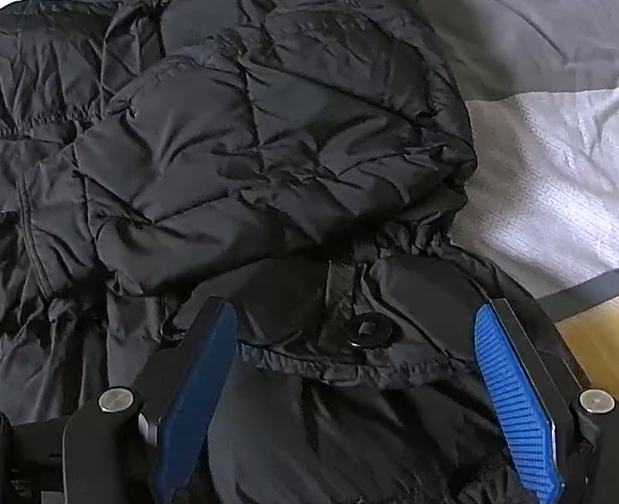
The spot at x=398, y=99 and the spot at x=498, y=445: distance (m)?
0.247 metres
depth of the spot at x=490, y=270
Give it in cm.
30.4 centimetres
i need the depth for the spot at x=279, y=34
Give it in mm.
308 millimetres
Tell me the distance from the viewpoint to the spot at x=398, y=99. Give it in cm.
30.7 centimetres
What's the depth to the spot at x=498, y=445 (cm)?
28.4 centimetres
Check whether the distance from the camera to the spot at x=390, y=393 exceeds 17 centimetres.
Yes
